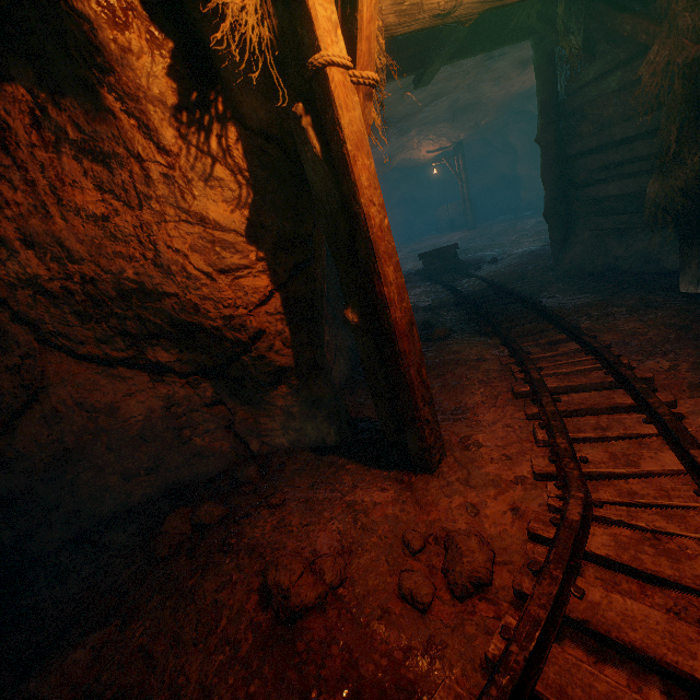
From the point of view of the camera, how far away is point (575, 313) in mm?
4895

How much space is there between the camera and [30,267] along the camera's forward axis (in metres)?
2.79

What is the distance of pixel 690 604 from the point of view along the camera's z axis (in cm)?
163

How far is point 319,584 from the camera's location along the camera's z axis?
6.98 ft

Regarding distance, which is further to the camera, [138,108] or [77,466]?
[77,466]

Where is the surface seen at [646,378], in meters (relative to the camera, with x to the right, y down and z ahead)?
(2.74, 0.27, 3.23)

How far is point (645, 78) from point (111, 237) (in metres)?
6.12

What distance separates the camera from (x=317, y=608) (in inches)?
80.8

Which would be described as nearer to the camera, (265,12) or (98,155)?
(265,12)

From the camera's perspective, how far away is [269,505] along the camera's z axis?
9.84ft

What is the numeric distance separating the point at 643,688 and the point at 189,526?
2.98 metres

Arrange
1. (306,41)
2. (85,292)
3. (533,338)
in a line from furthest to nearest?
1. (533,338)
2. (85,292)
3. (306,41)

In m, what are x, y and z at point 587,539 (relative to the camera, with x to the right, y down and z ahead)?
(1.35, 1.07, 1.98)

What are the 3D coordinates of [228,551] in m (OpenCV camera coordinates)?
(-0.90, 1.49, 2.58)

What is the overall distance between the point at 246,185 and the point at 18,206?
67.1 inches

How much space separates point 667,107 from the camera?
4.33 m

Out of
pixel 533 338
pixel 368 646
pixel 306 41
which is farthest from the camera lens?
pixel 533 338

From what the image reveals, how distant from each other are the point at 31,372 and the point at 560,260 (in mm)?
8398

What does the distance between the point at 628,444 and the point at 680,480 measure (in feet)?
1.41

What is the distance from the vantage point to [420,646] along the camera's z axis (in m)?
1.81

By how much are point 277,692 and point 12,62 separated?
4180mm

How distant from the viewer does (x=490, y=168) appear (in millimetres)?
24203

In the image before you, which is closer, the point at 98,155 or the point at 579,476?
the point at 579,476
